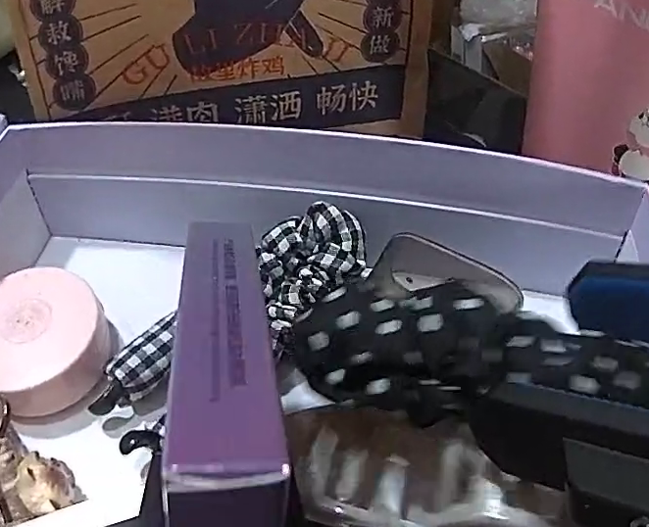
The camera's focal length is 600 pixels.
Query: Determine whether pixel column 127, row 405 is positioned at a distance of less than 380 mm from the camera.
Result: yep
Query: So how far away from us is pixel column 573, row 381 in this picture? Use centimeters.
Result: 9.8 cm
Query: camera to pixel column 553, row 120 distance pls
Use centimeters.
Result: 20.2 cm
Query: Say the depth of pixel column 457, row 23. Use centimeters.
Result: 152.1 cm
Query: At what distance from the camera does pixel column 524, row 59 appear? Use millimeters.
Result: 1397 mm
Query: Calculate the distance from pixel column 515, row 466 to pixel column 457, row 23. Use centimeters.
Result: 161.1 cm
